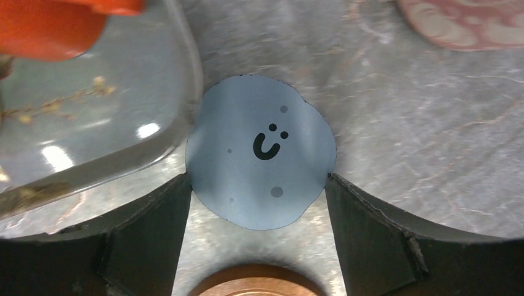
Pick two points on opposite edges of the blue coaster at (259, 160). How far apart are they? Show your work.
Real span ≈ 8.5 cm
Edges: (233, 223), (286, 84)
Span in pixels = √((286 - 233)² + (223 - 84)²) = 149 px
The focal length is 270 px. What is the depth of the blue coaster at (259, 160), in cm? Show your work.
Depth = focal length × real span / span in pixels = 270 × 8.5 / 149 = 15.4 cm
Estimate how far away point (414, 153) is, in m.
0.150
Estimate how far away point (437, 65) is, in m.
0.137
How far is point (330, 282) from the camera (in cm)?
17.3
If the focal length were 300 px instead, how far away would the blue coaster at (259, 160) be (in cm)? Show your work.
Depth = focal length × real span / span in pixels = 300 × 8.5 / 149 = 17.1 cm
